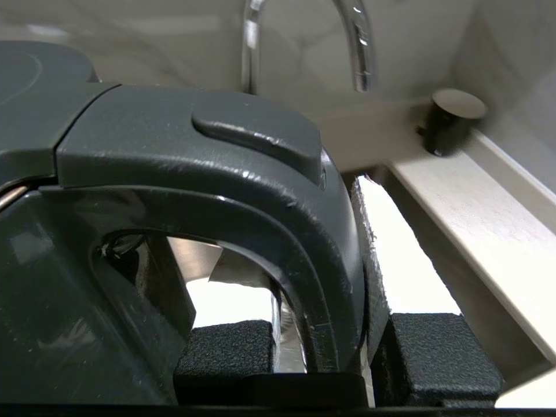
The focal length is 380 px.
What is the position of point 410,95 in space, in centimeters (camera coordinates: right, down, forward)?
(26.7, -22.8, 75.4)

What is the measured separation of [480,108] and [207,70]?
473 mm

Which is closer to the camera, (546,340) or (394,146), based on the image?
(546,340)

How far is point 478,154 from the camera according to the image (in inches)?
27.37

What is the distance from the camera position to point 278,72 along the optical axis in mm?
608

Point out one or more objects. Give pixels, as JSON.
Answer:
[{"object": "electric kettle", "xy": [25, 232]}]

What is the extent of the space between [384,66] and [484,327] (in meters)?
0.465

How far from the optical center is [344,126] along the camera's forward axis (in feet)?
2.377

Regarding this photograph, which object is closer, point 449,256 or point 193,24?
point 193,24

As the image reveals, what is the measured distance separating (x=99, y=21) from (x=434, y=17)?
1.736 ft

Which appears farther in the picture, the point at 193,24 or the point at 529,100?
the point at 529,100

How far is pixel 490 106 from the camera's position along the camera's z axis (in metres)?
0.664

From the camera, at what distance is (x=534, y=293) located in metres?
0.504

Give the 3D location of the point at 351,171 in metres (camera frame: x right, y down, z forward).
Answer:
(0.130, -0.067, 0.669)

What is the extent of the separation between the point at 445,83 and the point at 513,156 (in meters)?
0.206

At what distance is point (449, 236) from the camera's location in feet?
1.903

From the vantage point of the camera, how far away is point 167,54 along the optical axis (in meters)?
0.514

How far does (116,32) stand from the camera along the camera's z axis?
472 millimetres
